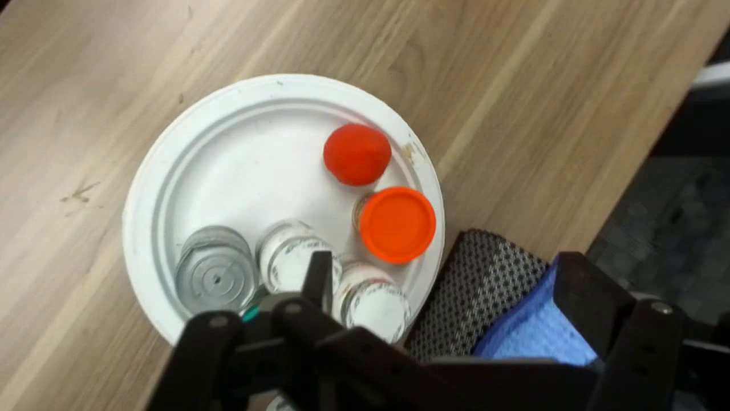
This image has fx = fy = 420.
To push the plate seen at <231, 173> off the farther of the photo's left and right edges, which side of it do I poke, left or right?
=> Left
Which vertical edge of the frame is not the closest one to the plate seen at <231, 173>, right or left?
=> Right
